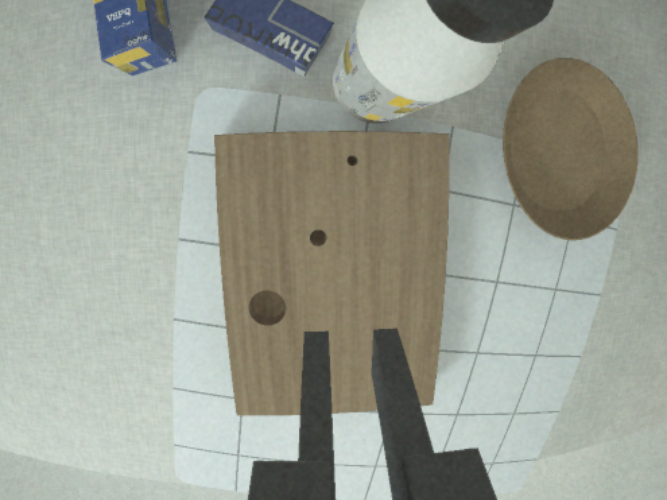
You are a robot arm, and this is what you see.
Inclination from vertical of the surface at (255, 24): 90°
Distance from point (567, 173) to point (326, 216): 16.4cm
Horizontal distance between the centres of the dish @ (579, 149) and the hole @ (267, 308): 20.8cm
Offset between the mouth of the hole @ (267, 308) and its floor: 1.2cm
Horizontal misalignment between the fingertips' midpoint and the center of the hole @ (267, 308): 3.7cm
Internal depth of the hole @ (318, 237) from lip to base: 1.1cm
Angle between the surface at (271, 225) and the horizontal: 0°
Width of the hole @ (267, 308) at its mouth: 2.0cm
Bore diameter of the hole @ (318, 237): 0.9cm
